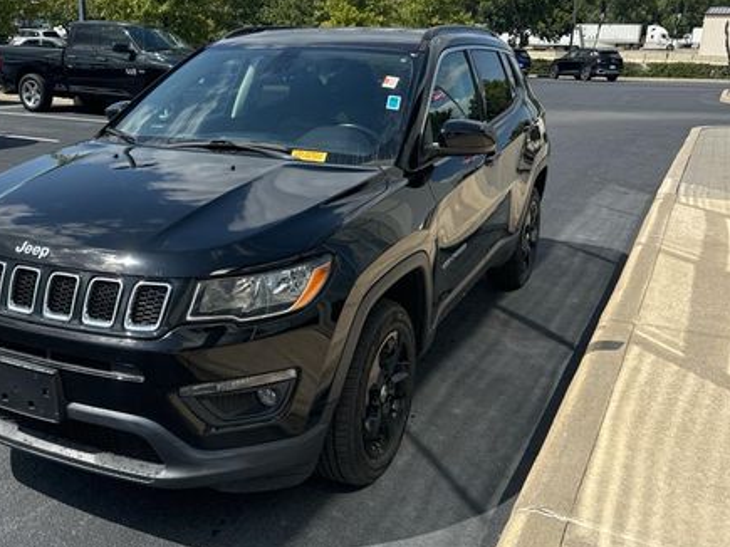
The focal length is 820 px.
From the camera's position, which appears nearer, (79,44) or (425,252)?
(425,252)

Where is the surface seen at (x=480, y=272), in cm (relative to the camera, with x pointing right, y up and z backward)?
(67, 0, -485)

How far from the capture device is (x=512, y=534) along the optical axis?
2.94 meters

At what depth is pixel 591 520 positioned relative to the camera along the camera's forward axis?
10.0ft

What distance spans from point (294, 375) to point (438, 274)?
1.31m

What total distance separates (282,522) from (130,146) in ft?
6.23

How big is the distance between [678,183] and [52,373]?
31.4ft

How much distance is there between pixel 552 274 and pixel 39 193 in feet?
14.9

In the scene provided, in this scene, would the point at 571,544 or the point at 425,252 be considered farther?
the point at 425,252

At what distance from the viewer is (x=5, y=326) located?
2673 millimetres

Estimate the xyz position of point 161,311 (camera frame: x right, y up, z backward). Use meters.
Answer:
(-0.64, -0.12, -2.55)

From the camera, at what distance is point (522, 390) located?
4.43 meters

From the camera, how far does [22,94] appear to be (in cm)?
1787

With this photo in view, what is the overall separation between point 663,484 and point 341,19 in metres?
34.5

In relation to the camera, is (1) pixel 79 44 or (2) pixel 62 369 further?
(1) pixel 79 44

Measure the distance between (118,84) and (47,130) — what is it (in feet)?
7.95

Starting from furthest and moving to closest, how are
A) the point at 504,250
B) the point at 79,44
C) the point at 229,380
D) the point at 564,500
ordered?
the point at 79,44 > the point at 504,250 > the point at 564,500 > the point at 229,380

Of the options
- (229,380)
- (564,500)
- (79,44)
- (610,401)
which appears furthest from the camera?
(79,44)

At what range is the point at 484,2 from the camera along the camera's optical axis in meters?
77.1

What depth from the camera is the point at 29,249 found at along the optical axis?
8.83 ft

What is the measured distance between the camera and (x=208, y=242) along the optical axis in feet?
8.69

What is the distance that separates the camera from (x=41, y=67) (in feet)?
57.2

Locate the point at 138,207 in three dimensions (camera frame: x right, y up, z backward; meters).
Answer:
(-0.81, 0.24, -2.90)
